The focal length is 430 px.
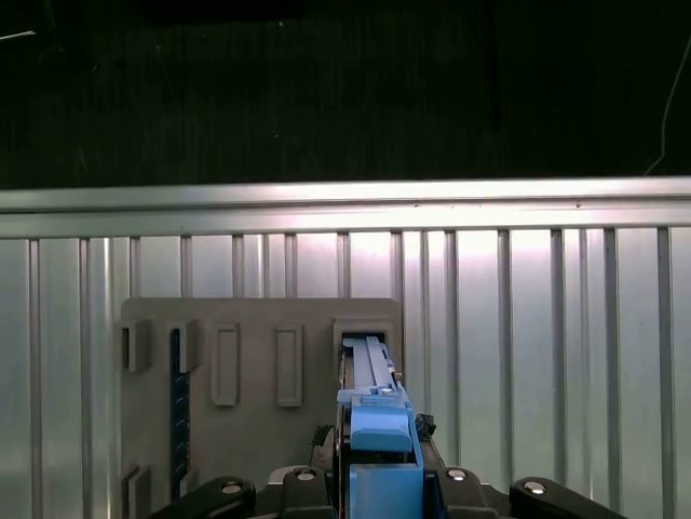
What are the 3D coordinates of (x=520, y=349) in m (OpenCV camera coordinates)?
(0.130, 0.063, 0.315)

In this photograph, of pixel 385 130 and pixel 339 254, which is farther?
pixel 385 130

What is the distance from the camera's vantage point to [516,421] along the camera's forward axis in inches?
12.41

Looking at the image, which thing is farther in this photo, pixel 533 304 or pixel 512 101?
pixel 512 101

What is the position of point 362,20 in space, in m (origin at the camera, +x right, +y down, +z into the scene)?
(0.043, -0.640, 1.112)

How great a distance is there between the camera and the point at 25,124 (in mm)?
1125

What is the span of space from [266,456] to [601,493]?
25.0cm

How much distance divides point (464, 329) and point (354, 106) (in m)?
0.916

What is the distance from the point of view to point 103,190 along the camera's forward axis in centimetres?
32.0

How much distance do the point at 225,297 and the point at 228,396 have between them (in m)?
0.070

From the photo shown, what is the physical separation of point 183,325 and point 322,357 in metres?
0.099

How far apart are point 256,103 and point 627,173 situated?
986 millimetres

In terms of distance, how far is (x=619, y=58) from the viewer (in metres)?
1.102

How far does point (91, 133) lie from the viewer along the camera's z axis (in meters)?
1.123

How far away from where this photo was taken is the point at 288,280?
1.045 feet

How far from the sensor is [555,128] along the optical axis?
43.23 inches

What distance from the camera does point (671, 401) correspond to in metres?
0.312

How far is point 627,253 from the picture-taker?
0.314 m

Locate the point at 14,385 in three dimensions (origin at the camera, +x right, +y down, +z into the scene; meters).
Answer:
(-0.251, 0.092, 0.320)

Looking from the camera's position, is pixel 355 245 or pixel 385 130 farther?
pixel 385 130

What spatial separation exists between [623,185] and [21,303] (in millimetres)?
461
